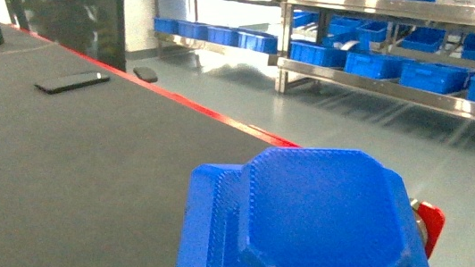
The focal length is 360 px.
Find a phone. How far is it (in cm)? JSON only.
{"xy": [72, 82], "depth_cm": 91.0}
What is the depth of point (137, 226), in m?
0.44
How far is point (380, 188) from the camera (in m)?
0.07
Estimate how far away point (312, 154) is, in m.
0.07
